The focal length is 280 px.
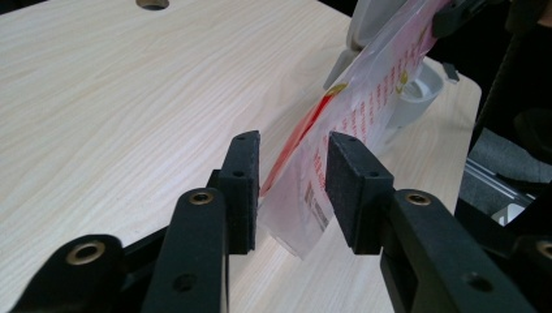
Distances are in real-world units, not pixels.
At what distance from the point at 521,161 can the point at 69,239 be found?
69.53 inches

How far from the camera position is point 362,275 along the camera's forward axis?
0.849 ft

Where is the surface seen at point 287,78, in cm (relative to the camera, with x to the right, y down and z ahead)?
(1.6, -10.9, 39.7)

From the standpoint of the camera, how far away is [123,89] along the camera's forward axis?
0.329 meters

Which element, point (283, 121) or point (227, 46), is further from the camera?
point (227, 46)

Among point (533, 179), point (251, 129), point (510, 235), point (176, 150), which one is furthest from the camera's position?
point (533, 179)

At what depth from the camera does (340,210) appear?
0.094 m

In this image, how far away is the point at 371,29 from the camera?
0.275 metres

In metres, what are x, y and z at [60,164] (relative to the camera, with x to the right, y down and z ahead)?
(-0.201, 0.008, 0.262)

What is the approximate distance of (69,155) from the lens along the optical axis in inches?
10.59

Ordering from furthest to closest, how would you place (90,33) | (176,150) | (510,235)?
1. (510,235)
2. (90,33)
3. (176,150)

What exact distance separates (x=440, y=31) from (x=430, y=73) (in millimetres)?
94

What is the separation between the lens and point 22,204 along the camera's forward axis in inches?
9.32

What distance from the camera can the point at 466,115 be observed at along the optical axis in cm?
43.3

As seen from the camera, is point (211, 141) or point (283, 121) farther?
point (283, 121)

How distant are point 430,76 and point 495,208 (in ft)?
3.870

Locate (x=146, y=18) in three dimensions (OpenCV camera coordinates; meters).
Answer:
(-0.190, -0.202, 0.413)

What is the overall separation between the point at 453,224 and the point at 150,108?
322 mm

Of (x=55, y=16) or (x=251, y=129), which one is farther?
(x=55, y=16)

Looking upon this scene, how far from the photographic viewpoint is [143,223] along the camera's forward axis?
0.247 m

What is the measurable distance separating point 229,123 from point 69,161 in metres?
0.162

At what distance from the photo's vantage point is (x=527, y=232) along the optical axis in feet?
1.473

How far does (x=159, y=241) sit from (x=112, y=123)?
278 mm
